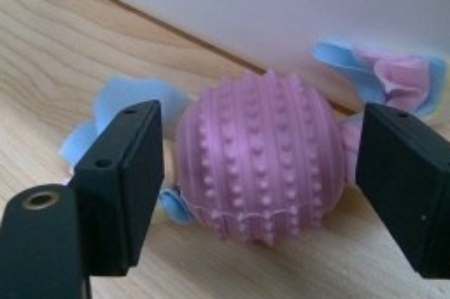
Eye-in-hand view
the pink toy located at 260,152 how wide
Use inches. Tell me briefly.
The pink toy located at 260,152 is approximately 1.7 in in width.
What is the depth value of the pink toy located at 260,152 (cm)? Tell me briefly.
Measured from the camera, the pink toy located at 260,152 is 9.3 cm away.
